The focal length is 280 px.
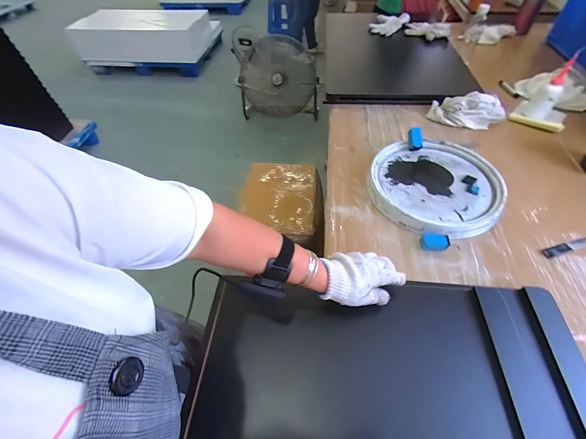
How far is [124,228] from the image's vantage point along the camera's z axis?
0.234 meters

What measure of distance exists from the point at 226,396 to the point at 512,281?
59.5 cm

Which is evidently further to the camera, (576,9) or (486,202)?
(576,9)

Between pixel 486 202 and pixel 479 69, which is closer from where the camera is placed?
pixel 486 202

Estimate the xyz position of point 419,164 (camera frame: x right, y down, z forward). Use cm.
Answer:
(32.5, -14.1, 72.2)

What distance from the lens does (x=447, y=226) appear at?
574 millimetres

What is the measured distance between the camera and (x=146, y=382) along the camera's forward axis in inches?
8.33

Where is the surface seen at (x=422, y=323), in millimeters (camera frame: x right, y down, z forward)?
(232, 188, 504)

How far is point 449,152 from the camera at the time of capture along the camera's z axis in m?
0.726

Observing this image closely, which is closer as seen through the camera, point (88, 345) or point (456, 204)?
point (88, 345)

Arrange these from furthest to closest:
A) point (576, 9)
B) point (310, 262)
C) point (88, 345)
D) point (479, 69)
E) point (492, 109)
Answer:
1. point (479, 69)
2. point (576, 9)
3. point (492, 109)
4. point (310, 262)
5. point (88, 345)

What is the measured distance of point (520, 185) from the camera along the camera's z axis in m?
0.768

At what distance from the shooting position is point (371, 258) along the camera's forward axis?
459mm

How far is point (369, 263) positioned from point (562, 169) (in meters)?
0.712

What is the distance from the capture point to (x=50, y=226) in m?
0.171

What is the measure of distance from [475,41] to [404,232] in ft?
3.058

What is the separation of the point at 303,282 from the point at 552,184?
2.561 feet

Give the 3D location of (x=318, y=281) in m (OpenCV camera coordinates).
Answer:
(0.038, 0.090, 0.411)

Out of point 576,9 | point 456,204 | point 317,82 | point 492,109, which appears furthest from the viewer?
point 317,82

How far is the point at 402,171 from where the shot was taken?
2.318ft

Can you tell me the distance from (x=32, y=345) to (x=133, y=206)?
120 millimetres

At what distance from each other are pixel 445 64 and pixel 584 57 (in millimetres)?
450

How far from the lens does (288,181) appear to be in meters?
0.927
